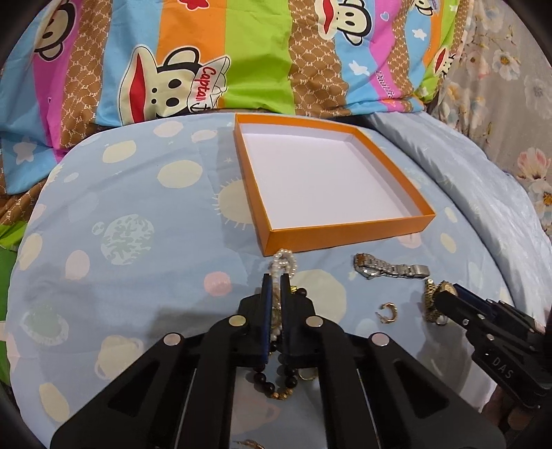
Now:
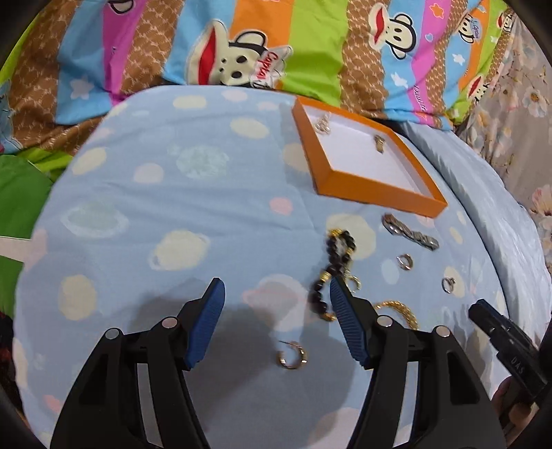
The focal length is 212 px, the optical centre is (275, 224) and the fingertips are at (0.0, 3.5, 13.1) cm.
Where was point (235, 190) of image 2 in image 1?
[160, 272]
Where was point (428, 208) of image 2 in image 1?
[413, 226]
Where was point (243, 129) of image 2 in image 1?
[172, 176]
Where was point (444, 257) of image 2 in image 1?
[437, 281]
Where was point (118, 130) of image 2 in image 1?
[50, 206]
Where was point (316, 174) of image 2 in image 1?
[259, 226]
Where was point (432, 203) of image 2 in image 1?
[417, 220]
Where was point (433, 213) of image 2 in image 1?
[420, 228]
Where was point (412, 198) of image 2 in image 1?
[392, 224]
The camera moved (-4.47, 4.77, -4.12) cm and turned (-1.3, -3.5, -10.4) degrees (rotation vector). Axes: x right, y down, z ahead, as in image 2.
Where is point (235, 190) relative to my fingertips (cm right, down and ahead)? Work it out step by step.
Match in image 1: (160, 272)
Lens distortion: too large to triangulate
Depth by eye ≈ 18.2 cm
Right of the camera ≈ -3.6 cm
Down from the camera ≈ -3.0 cm
From the fingertips = (right, down, depth) − fingertips = (-3.6, -3.0, 18.2) − (0.0, 3.5, 13.1) = (-3.6, -6.5, 5.1) cm
Between the fingers? no
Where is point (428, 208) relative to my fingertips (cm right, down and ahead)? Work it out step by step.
Match in image 1: (413, 226)
Lens distortion: too large to triangulate
Depth by eye ≈ 23.4 cm
Right of the camera ≈ 20.7 cm
Down from the camera ≈ -2.2 cm
From the fingertips = (right, down, depth) − fingertips = (20.7, -2.2, 23.4) − (0.0, 3.5, 13.1) = (20.7, -5.7, 10.3) cm
Between the fingers? no
